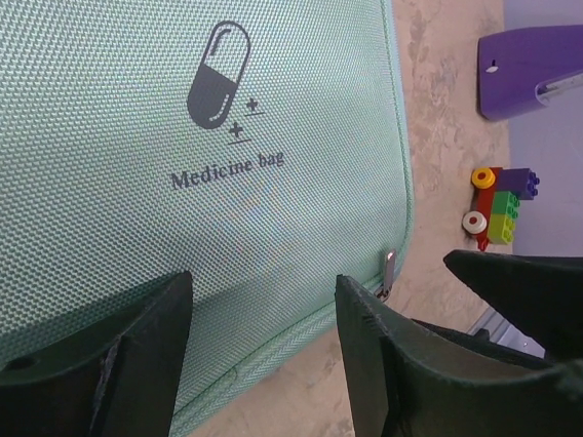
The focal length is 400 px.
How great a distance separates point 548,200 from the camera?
2.155 feet

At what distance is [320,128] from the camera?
7.15 inches

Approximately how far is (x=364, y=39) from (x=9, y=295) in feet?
0.606

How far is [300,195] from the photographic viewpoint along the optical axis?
0.580 ft

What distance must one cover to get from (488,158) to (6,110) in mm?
616

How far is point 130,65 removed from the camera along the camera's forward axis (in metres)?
0.117

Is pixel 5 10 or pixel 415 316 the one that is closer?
pixel 5 10

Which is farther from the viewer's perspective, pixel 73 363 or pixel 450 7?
pixel 450 7

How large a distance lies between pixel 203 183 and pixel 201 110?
0.025 m

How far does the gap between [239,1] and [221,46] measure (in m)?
0.020

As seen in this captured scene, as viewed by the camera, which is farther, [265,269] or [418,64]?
[418,64]

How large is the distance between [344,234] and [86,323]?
0.408ft

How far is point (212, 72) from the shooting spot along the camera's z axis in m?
0.139

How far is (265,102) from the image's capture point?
0.157 meters

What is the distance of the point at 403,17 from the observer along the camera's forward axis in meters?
0.407

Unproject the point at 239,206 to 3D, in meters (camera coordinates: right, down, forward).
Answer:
(-0.020, -0.005, 0.154)

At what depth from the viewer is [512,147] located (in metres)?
0.667

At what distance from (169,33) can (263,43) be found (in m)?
0.040

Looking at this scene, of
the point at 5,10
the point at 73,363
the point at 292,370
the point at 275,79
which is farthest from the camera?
the point at 292,370

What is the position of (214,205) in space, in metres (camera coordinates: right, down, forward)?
(-0.028, -0.005, 0.145)

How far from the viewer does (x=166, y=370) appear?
0.115 m

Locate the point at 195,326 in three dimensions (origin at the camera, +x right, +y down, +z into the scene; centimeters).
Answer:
(-3.6, 4.0, 14.8)

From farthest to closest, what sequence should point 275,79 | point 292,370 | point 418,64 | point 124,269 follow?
1. point 418,64
2. point 292,370
3. point 275,79
4. point 124,269
